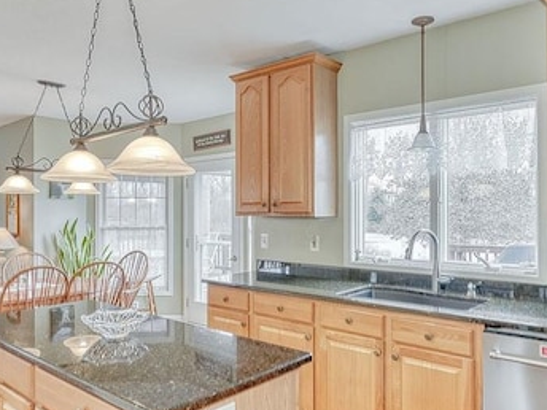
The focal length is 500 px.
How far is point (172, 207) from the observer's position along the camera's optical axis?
599 cm

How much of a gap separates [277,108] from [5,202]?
4302 mm

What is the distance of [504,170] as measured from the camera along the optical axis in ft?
9.52

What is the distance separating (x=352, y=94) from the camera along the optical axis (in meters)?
3.51

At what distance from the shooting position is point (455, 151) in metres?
3.10

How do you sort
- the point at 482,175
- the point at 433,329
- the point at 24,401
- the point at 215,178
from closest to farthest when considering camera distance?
the point at 24,401 → the point at 433,329 → the point at 482,175 → the point at 215,178

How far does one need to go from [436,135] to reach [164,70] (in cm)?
211

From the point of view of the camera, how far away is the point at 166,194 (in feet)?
19.8

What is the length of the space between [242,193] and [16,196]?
352 cm

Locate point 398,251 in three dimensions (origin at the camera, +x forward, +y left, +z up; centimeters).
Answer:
(332, -82, -31)

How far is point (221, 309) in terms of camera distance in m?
3.43

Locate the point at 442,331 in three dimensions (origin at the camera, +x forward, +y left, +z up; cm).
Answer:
(243, -81, -61)

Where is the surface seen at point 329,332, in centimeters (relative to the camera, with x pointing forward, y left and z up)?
(286, -32, -73)

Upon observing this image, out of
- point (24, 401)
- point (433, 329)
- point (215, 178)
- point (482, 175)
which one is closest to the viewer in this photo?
point (24, 401)

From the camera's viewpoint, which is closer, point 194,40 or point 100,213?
point 194,40

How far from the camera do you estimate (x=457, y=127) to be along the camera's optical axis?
3092mm

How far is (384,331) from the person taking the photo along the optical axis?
2630mm

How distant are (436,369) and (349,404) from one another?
0.59 metres

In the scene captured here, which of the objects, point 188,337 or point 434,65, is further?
point 434,65

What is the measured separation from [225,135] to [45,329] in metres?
3.61

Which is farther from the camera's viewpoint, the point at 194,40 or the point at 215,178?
the point at 215,178

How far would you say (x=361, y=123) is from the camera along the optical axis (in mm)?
3457

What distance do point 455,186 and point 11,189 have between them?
3322mm
